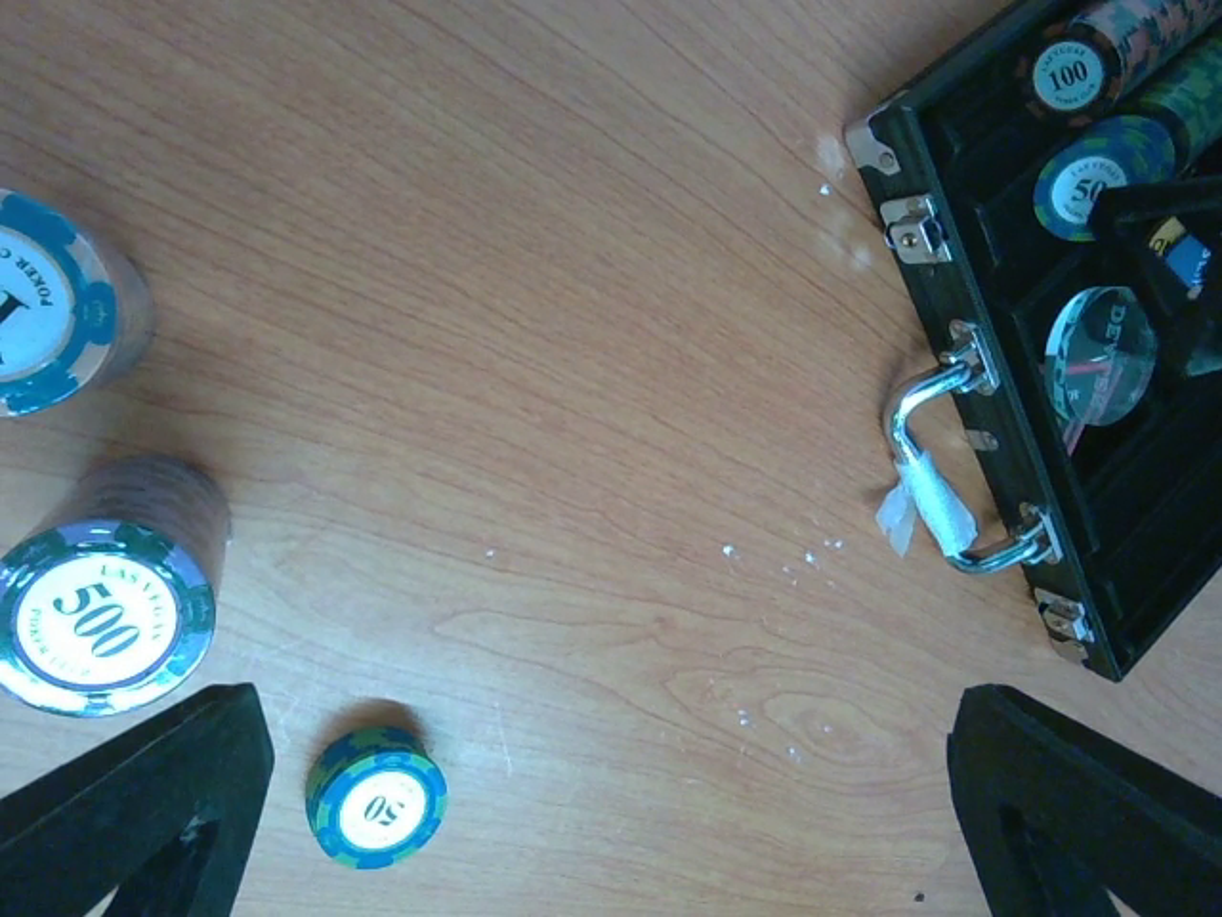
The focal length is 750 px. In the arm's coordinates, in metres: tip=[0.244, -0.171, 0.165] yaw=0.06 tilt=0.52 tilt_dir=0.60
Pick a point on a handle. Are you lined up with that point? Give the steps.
Handle: at (965, 371)
Going straight down, the gripper lands at: (390, 495)
Gap right in the picture ≈ 0.214 m
Gap up in the picture ≈ 0.035 m
Picture right, in the arm's axes = (cos(yaw), sin(yaw)) = (cos(0.06), sin(0.06)) = (0.998, 0.060)
Picture up, in the arm's axes = (-sin(yaw), cos(yaw)) = (-0.060, 0.998)
Move = gap right * picture right + gap up * picture up = 0.214 * (0.998, 0.060) + 0.035 * (-0.060, 0.998) = (0.211, 0.048) m
Goal = tip + move = (0.244, -0.171) + (0.211, 0.048) = (0.455, -0.123) m
Length of the move = sqrt(0.211^2 + 0.048^2) = 0.216 m
Lined up (within 0.02 m)? 0.216 >= 0.02, so no
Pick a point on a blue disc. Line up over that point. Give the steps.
Blue disc: at (1121, 151)
Going straight down, the gripper lands at: (390, 495)
Gap right in the picture ≈ 0.279 m
Gap up in the picture ≈ 0.121 m
Picture right, in the arm's axes = (cos(yaw), sin(yaw)) = (cos(0.06), sin(0.06)) = (0.998, 0.060)
Picture up, in the arm's axes = (-sin(yaw), cos(yaw)) = (-0.060, 0.998)
Move = gap right * picture right + gap up * picture up = 0.279 * (0.998, 0.060) + 0.121 * (-0.060, 0.998) = (0.271, 0.137) m
Goal = tip + move = (0.244, -0.171) + (0.271, 0.137) = (0.515, -0.034) m
Length of the move = sqrt(0.271^2 + 0.137^2) = 0.304 m
Lined up to begin with (within 0.02 m)? 0.304 >= 0.02, so no
